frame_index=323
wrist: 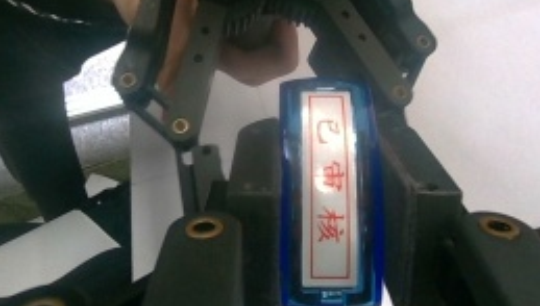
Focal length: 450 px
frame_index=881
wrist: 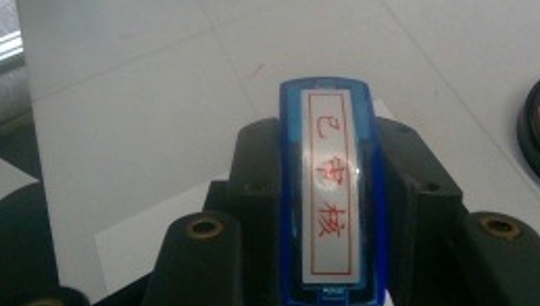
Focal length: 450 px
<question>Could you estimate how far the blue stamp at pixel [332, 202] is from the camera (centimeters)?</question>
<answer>Around 8.9 cm</answer>
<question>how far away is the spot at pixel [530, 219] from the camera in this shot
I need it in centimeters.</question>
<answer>Around 18.3 cm</answer>
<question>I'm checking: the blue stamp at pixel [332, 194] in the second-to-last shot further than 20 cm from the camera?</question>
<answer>No</answer>
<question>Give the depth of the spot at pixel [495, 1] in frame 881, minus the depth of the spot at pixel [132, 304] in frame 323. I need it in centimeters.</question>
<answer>16.8 cm</answer>
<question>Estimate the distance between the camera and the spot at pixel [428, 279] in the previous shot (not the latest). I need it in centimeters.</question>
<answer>Around 7.9 cm</answer>
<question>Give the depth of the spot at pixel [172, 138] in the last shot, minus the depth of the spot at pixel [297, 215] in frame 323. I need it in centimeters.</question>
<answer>13.5 cm</answer>
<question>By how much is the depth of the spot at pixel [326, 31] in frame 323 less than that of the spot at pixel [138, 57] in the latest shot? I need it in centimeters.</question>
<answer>8.7 cm</answer>
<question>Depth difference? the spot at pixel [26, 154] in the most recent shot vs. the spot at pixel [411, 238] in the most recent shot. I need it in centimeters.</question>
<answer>Around 23.1 cm</answer>
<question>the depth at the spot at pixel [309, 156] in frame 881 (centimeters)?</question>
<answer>Around 9.1 cm</answer>
